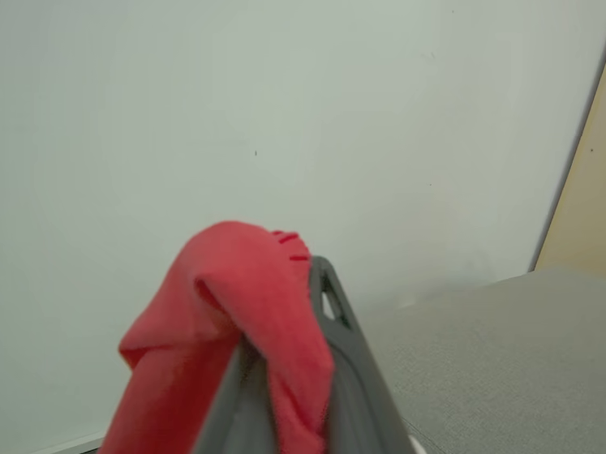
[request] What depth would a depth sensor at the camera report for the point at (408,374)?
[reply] 58.4 centimetres
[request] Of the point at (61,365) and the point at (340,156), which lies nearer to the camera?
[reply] the point at (61,365)
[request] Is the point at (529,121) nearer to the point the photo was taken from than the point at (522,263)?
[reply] yes
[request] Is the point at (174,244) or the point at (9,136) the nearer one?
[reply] the point at (9,136)
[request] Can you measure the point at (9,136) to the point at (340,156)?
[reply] 57.5 centimetres
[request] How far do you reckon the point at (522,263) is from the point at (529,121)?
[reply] 59.3 centimetres
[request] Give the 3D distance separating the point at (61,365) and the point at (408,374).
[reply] 54.8 centimetres
